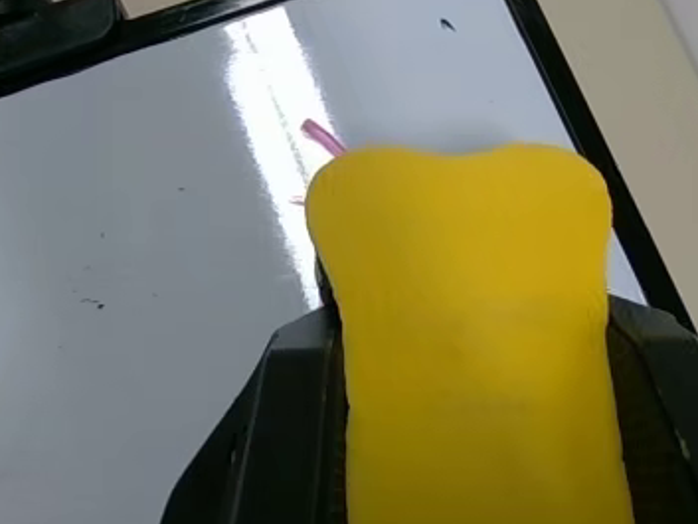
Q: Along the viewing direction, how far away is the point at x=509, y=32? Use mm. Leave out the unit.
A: 119
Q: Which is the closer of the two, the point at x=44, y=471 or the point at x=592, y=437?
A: point at x=592, y=437
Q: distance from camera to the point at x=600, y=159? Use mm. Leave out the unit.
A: 116
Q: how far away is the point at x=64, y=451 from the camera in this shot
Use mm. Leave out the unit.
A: 104
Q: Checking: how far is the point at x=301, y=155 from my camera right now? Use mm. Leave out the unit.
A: 114
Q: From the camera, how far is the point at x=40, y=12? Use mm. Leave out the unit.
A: 111
